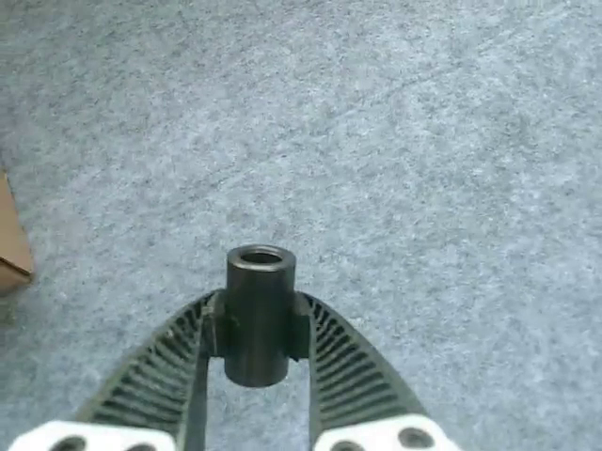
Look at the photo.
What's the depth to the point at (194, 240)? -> About 203 mm.
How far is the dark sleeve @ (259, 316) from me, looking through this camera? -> About 110 mm.
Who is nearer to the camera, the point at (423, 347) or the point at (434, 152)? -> The point at (423, 347).
